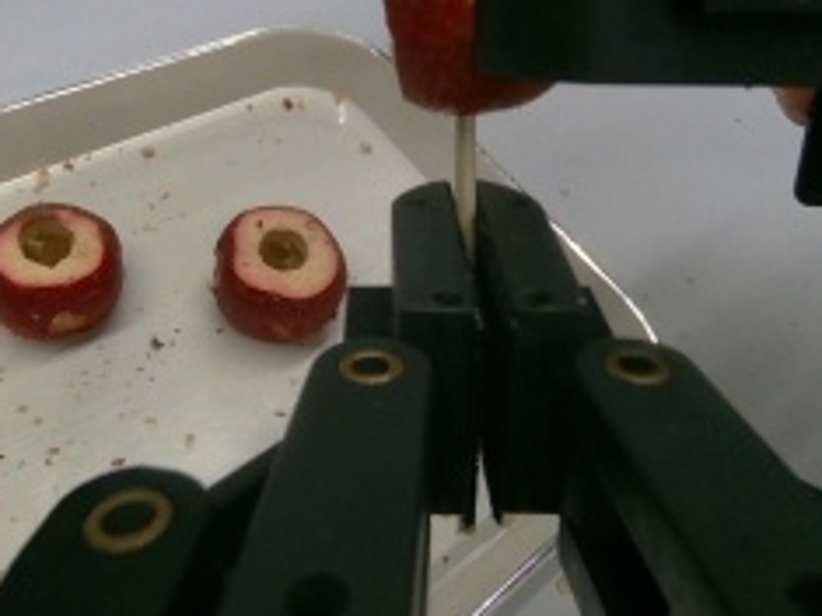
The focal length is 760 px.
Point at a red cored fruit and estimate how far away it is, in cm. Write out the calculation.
Location: (50, 264)
Opposite edges: (48, 204), (48, 337)
Apparent span = 337 - 204 = 133 px
True span: about 2.8 cm
Depth = focal length * true span / apparent span = 760 * 2.8 / 133 = 16.0 cm
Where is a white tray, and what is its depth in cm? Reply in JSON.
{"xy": [260, 120], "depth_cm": 21.8}
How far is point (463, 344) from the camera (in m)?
0.075
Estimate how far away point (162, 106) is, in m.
0.205
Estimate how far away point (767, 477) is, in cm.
5.4
